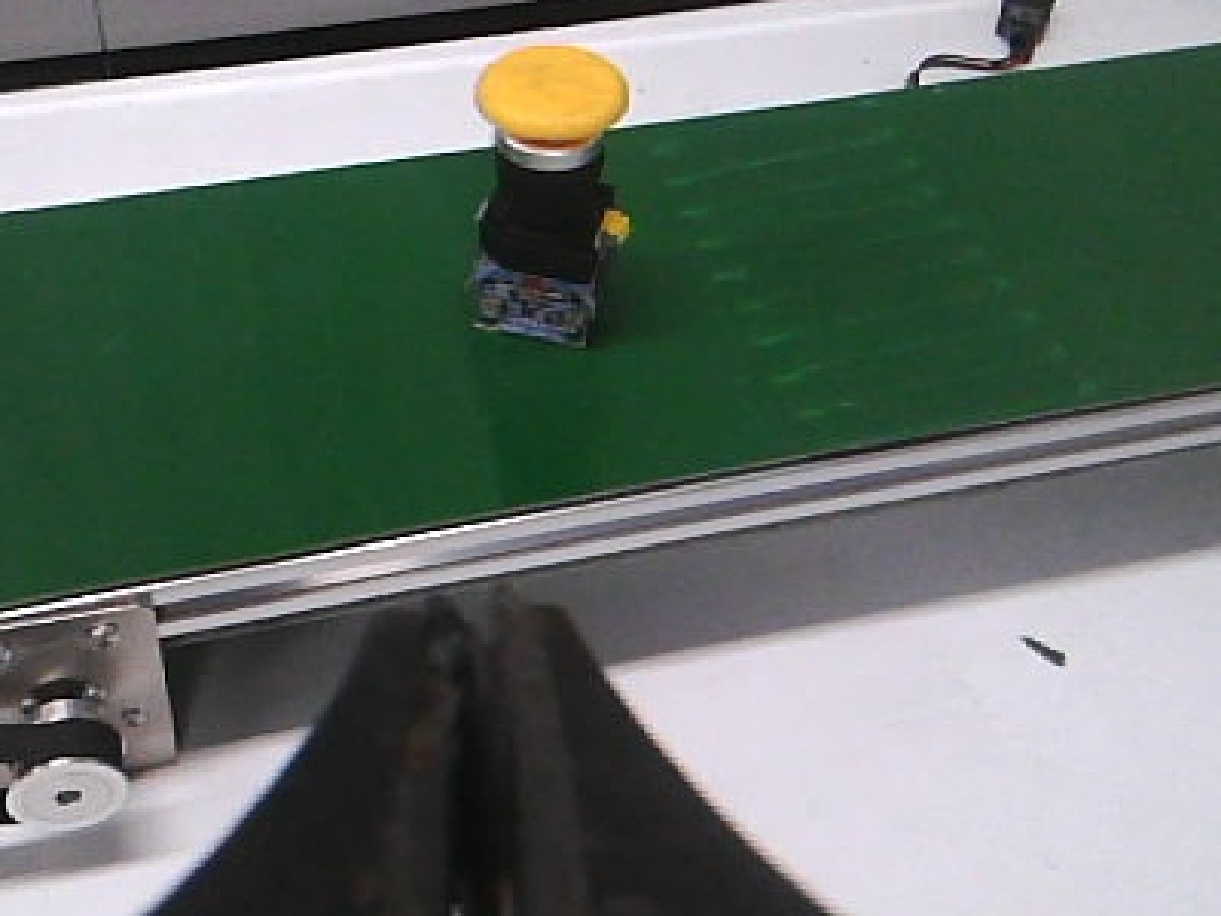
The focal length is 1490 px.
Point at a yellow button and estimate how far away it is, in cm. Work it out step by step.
Position in the image: (547, 93)
Edge pixels: (477, 96), (627, 96)
Span in the image = 627 − 477 = 150 px
Actual span ≈ 3.6 cm
Distance from the camera = focal length × actual span / span in the image = 1490 × 3.6 / 150 = 35.8 cm
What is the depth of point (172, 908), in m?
0.075
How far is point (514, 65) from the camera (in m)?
0.366
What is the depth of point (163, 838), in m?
0.377
